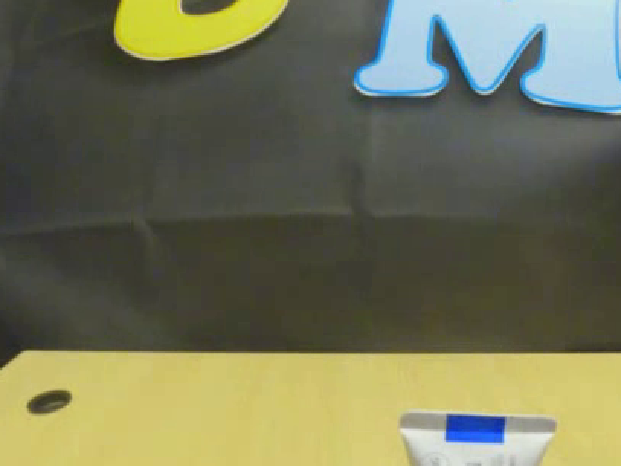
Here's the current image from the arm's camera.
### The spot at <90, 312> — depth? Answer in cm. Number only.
72.6

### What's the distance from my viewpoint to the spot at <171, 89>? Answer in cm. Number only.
63.7

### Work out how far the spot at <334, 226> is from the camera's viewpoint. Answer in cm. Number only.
62.0

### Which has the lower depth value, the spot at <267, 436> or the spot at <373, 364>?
spot at <267, 436>

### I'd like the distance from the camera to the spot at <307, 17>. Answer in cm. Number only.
58.5

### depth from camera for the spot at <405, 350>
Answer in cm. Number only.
62.3

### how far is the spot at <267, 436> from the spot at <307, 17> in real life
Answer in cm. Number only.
55.1

